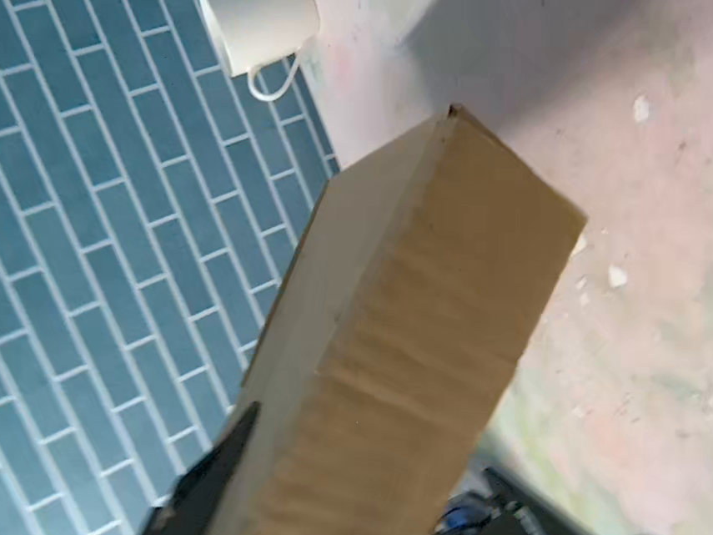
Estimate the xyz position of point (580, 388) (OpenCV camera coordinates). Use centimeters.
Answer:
(15.9, 8.0, 38.0)

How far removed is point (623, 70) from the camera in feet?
0.76

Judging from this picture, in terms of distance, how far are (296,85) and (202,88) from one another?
0.414ft

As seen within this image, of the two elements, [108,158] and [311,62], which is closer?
[311,62]

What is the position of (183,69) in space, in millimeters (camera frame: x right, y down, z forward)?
(-225, -249, 802)

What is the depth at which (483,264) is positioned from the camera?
149 mm

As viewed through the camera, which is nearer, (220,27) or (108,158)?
(220,27)

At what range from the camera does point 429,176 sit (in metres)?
0.14

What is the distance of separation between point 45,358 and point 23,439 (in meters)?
0.09

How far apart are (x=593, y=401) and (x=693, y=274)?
0.16 meters

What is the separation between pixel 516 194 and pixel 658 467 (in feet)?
0.87

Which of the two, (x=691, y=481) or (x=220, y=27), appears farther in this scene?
(x=220, y=27)

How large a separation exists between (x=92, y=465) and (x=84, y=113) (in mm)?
416

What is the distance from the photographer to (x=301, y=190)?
2.740 feet

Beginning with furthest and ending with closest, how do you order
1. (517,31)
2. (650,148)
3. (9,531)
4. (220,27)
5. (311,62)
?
(9,531) > (311,62) > (220,27) > (517,31) > (650,148)

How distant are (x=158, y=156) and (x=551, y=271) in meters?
0.73

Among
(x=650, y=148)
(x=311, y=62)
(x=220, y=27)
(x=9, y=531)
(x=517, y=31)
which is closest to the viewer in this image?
(x=650, y=148)

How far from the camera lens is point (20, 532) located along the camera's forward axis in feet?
2.53

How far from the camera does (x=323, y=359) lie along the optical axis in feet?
0.49

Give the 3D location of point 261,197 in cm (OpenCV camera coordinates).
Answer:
(-12.6, -9.2, 82.5)

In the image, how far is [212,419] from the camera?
2.671 feet

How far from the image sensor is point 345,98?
2.074 feet

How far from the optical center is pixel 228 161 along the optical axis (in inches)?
32.09
